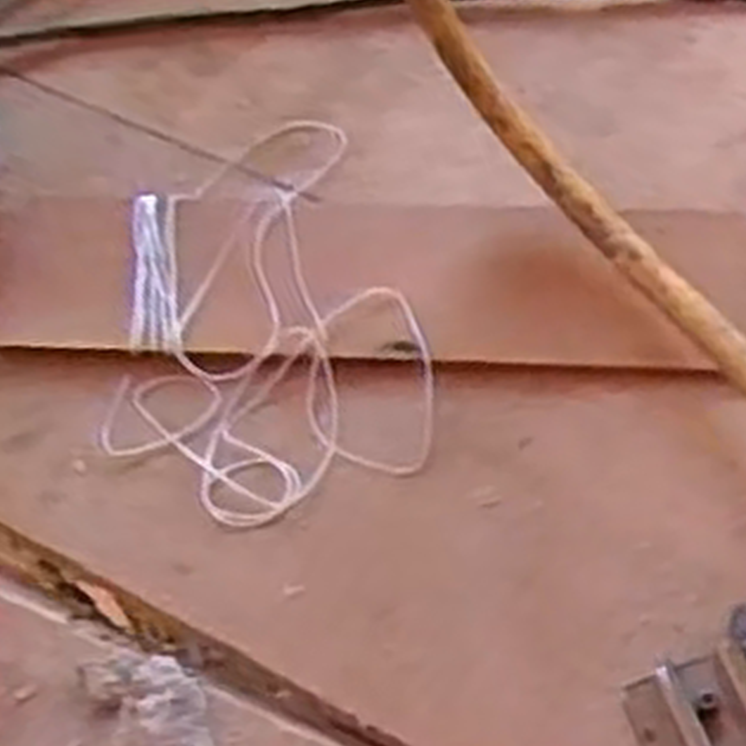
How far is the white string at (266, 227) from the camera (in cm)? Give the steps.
Endpoints: (266, 135), (266, 527)
Actual size ≈ 15.7 cm
Size in pixels = 527 - 135 = 392 px
Focal length ≈ 1540 px
Distance = focal length · actual size / size in pixels = 1540 · 15.7 / 392 = 61.7 cm
